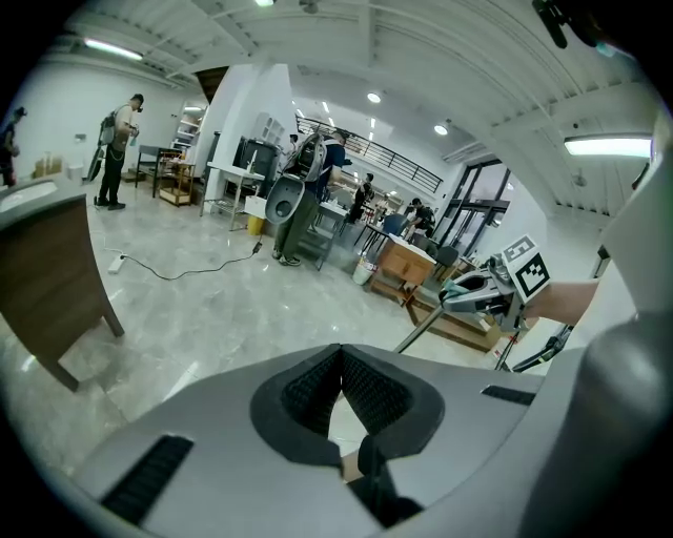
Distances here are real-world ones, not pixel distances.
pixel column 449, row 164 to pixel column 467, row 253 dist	4.06m
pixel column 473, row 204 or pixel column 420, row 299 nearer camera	pixel column 420, row 299
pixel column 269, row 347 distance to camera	0.88m
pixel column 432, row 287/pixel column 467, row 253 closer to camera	pixel column 432, row 287
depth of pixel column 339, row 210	1.90m
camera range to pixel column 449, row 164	5.04m
